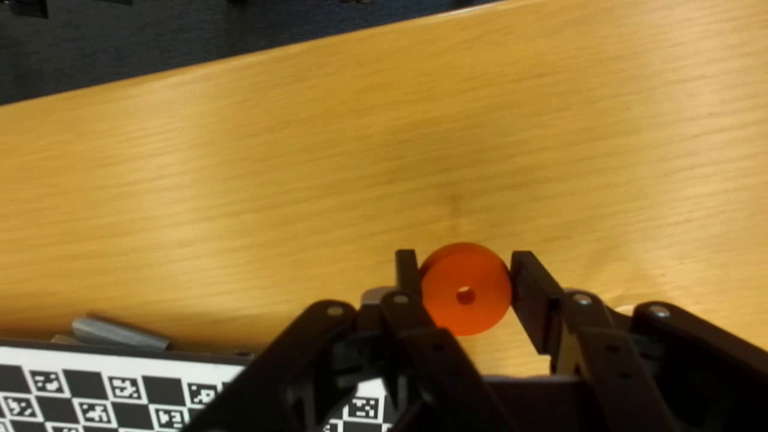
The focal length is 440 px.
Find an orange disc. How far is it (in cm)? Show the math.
Pixel: (462, 320)
Endpoints: (462, 242), (470, 335)
Apparent size = √((470 − 462)² + (335 − 242)²) = 93 px
True size ≈ 3.6 cm
Depth = focal length × true size ÷ apparent size = 440 × 3.6 ÷ 93 = 17.0 cm
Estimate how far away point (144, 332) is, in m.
0.233
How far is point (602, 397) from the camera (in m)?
0.081
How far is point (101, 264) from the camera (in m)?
0.220
